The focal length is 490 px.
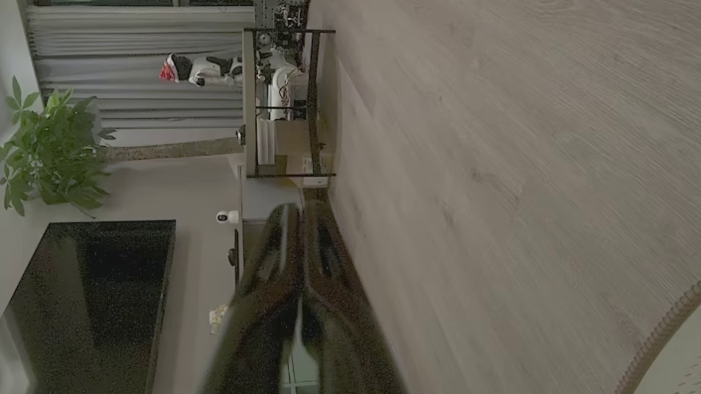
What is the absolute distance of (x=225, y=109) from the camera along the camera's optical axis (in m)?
3.961

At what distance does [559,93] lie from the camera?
804 millimetres

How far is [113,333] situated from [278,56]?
226.5 centimetres

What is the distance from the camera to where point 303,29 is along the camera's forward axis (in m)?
3.456

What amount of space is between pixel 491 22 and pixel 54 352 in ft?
7.886

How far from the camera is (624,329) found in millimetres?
721

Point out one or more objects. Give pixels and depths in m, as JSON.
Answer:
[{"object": "plant", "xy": [55, 154], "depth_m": 3.432}, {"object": "dark screen", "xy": [78, 318], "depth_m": 2.457}]

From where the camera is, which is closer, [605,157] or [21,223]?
[605,157]

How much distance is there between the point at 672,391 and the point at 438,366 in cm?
97.6

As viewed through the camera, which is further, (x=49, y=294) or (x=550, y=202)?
(x=49, y=294)

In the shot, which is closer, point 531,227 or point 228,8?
point 531,227

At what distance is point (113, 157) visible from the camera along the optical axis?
3.291 m

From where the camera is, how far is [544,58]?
0.831 meters

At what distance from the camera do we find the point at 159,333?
240.8 cm

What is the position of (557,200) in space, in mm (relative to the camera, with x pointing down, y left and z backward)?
(4, -327, -836)

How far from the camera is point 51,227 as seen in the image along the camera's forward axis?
3.041 meters

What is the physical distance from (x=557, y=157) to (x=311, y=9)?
2.749 m

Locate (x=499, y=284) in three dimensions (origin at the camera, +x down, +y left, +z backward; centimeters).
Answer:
(16.9, -29.0, -104.0)
